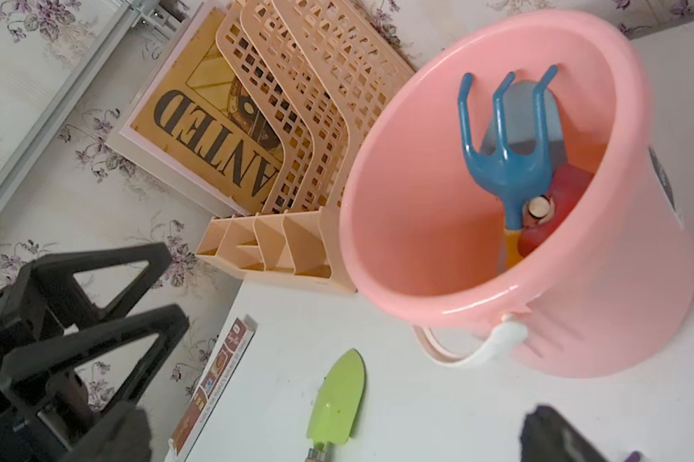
Prompt: Which lateral side of the fingertips, as seen in the photo, is the green shovel at (338, 400) on?
Response: right

Prompt: Work out the camera-relative left/right, up/down and forward/back move that takes the blue fork at (509, 162) to the spot where the green shovel at (338, 400) is. (Unit: mm) Count right and up and forward as positive.
Response: [-127, -236, +140]

Prompt: In the photo, does the green shovel at (338, 400) lie right or left of the pink bucket at (614, 298)?
Response: left

Prompt: If the robot picked up the green shovel at (338, 400), which way would it have to carry it in the image to reach the pink bucket at (614, 298), down or up?
Response: up

